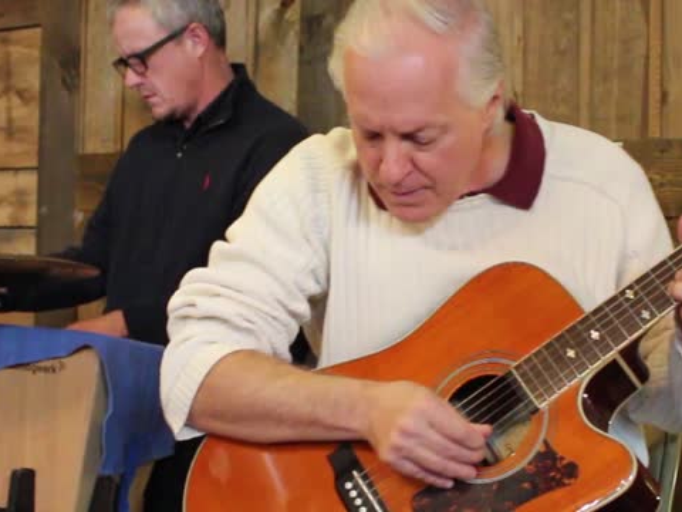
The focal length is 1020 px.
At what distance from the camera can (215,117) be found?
89.3 inches

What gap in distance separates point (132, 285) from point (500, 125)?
1074mm

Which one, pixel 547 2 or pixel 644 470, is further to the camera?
pixel 547 2

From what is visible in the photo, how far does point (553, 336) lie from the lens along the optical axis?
1238 mm

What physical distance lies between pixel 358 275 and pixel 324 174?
16 cm

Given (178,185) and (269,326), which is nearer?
(269,326)

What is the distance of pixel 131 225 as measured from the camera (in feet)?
7.63

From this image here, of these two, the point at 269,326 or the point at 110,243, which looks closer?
the point at 269,326

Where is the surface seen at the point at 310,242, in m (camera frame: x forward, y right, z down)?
(1.42, -0.04, -0.02)

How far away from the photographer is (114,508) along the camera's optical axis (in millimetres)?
1745

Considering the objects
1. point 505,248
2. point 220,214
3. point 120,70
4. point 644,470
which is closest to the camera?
point 644,470

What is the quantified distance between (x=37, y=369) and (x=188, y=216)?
54cm

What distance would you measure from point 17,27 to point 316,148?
5.90ft

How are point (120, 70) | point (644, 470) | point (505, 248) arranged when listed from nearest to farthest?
1. point (644, 470)
2. point (505, 248)
3. point (120, 70)

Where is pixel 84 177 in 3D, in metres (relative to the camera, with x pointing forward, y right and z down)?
(2.82, -0.70, -0.22)

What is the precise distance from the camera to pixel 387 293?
54.3 inches

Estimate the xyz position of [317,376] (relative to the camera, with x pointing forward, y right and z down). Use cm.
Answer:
(128, -3, 15)

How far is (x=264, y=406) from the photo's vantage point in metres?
1.25

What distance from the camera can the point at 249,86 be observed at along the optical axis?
7.61 ft

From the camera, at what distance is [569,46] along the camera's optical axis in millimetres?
2204

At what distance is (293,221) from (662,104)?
1.04 metres

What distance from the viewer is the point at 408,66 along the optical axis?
125 cm

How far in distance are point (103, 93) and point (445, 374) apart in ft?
6.07
